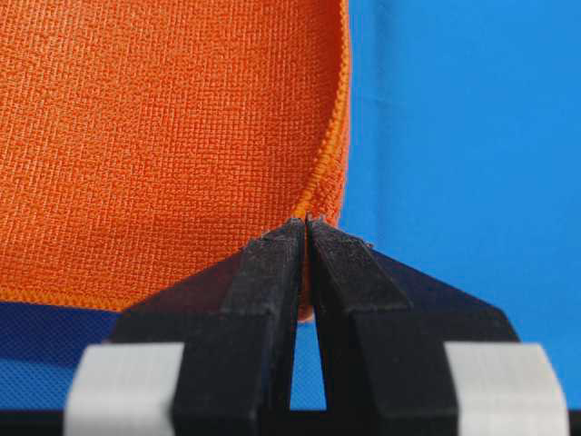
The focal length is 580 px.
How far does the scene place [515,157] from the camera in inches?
9.90

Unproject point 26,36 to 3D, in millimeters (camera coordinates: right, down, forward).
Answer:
(-95, -67, 216)

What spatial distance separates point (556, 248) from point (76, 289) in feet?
0.624

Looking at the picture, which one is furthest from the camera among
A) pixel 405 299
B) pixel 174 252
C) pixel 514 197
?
pixel 514 197

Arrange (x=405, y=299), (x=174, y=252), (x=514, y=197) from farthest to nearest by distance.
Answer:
1. (x=514, y=197)
2. (x=174, y=252)
3. (x=405, y=299)

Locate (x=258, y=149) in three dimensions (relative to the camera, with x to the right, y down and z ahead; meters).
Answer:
(-0.008, -0.023, 0.202)

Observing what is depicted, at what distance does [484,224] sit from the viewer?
9.42 inches

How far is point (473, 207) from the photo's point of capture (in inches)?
9.48

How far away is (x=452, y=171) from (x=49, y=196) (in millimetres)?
160

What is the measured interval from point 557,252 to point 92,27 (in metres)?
0.209

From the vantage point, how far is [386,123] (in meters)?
0.244

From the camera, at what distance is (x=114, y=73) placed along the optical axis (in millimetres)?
216

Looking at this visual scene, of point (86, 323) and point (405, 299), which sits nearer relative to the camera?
point (405, 299)

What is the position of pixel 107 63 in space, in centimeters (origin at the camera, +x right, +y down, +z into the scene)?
(-6.5, -5.7, 21.7)

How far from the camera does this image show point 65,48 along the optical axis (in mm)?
218

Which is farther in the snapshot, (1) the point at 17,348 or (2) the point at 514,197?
(2) the point at 514,197

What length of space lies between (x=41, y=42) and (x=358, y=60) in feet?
0.417

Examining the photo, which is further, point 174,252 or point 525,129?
point 525,129

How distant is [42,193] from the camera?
0.198 meters

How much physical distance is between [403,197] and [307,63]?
6.9 centimetres

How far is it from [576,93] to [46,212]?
0.235 metres

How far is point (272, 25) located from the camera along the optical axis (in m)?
0.221

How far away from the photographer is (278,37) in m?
0.219
